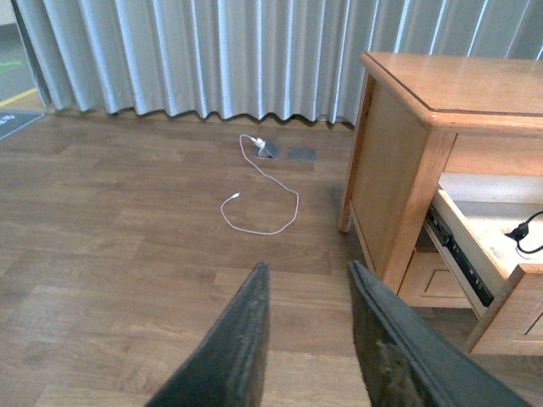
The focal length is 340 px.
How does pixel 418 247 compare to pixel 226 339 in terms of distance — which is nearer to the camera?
pixel 226 339

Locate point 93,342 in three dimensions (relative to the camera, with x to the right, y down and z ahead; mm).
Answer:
(-380, 287, 719)

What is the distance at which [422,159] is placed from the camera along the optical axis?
481 mm

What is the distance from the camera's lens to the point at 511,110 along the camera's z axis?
444 mm

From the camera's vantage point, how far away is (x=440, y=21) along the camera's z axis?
1481mm

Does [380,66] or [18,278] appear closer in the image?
[380,66]

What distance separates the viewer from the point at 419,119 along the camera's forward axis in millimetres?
451

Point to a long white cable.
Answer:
(236,196)

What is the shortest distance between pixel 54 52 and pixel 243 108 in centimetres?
95.8

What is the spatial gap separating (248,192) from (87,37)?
3.638 ft

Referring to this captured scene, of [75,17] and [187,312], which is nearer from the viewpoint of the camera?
[187,312]

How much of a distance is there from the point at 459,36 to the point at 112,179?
1.616 m

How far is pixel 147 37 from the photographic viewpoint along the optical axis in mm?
1565

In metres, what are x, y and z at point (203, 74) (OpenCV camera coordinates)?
(-0.334, -0.661, 1.660)

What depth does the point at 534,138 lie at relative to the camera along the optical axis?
0.456 m

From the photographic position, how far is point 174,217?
1098 mm

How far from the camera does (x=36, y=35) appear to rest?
1576 millimetres

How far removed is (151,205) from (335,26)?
1.140 metres
